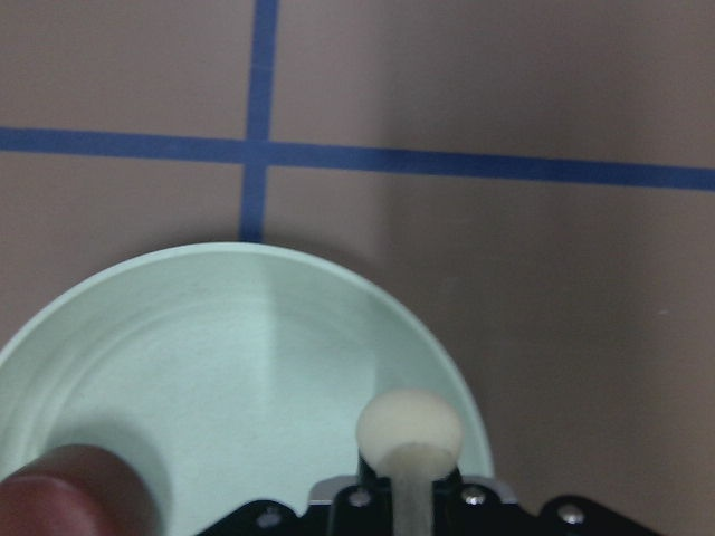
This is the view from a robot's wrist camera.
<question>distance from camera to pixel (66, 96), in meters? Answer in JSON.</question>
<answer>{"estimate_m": 0.207}</answer>
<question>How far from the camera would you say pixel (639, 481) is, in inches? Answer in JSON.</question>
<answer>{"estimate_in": 8.7}</answer>
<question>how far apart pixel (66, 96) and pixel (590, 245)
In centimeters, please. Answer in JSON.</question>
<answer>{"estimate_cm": 22.4}</answer>
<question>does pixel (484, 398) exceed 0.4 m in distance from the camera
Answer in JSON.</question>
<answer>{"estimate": false}</answer>
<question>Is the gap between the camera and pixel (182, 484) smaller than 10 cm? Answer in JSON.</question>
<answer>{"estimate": false}</answer>
